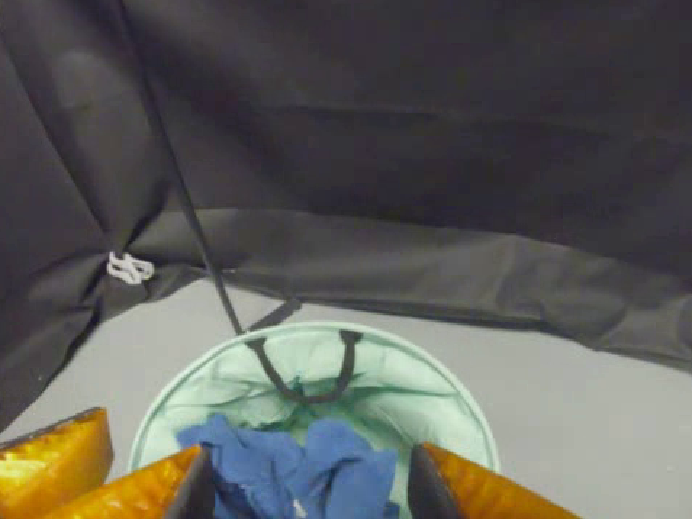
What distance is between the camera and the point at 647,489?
327mm

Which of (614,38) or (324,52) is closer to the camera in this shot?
(614,38)

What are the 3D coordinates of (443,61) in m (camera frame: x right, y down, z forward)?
(0.083, -0.186, 0.348)

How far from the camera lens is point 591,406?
16.17 inches

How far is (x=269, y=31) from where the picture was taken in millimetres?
360

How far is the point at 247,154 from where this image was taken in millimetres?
468

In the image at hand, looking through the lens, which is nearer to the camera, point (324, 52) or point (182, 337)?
point (324, 52)

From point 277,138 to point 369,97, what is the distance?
0.354 feet

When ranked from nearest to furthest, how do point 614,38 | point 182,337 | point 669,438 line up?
point 614,38
point 669,438
point 182,337

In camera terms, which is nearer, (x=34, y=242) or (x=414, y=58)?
(x=414, y=58)

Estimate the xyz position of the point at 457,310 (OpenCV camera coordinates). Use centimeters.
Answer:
(12.5, 6.4, 50.2)

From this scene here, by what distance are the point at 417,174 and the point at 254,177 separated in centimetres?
17.5

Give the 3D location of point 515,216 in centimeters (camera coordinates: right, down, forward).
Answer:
(17.4, -5.0, 45.0)

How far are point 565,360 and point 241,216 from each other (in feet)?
1.353

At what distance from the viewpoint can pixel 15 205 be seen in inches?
20.52

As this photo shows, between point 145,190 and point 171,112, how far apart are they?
0.146 m

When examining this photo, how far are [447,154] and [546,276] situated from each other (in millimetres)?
187

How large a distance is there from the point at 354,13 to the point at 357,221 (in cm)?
25.1

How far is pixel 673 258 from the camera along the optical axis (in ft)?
1.366

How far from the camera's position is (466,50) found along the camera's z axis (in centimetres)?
33.5

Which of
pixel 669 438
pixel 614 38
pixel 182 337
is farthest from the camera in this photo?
pixel 182 337

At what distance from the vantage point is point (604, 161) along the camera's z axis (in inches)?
14.68

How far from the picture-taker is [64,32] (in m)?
0.410
